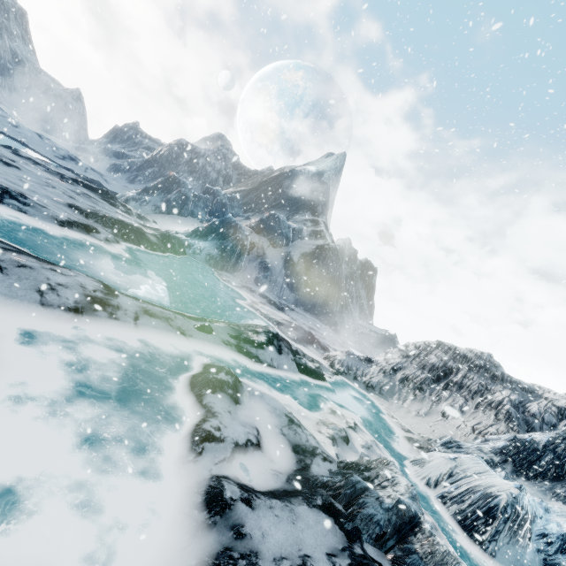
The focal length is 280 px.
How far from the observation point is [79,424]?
4.18m

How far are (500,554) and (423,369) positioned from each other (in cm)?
1044

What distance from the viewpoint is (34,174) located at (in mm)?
19812

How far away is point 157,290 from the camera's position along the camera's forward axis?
12.6 metres

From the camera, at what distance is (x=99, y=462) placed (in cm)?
384

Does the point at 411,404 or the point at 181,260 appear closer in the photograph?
the point at 411,404

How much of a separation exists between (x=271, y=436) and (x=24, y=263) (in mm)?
6818

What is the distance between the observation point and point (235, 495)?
392 centimetres

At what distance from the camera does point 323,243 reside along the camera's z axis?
4375 centimetres

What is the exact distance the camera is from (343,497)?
457 cm

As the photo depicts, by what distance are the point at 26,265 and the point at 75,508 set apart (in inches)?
221

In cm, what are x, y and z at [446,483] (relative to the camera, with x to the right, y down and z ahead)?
(470, 577, 815)

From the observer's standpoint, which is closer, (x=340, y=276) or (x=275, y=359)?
(x=275, y=359)

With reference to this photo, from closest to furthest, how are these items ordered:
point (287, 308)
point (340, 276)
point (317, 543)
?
point (317, 543), point (287, 308), point (340, 276)

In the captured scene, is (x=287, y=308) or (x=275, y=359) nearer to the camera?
(x=275, y=359)

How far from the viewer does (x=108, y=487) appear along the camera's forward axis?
3592 millimetres

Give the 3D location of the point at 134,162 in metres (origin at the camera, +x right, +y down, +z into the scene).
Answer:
(-41.68, -33.97, 79.62)

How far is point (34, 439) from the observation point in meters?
3.60

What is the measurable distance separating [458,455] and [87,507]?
10.0 m

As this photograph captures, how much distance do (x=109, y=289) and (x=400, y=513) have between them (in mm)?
8328

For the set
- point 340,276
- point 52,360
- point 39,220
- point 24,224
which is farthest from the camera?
point 340,276

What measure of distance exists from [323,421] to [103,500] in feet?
19.5

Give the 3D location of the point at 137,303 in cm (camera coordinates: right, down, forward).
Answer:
(-427, 61, 831)
